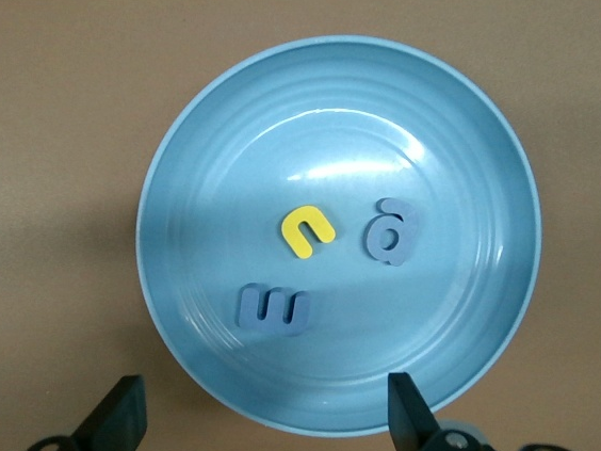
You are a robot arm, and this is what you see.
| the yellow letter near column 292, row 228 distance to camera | 210 mm |
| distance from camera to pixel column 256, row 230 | 217 mm |
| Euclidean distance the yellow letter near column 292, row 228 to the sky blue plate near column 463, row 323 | 104 mm |
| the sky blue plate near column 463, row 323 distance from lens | 220 mm |
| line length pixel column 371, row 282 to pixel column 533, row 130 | 119 mm |
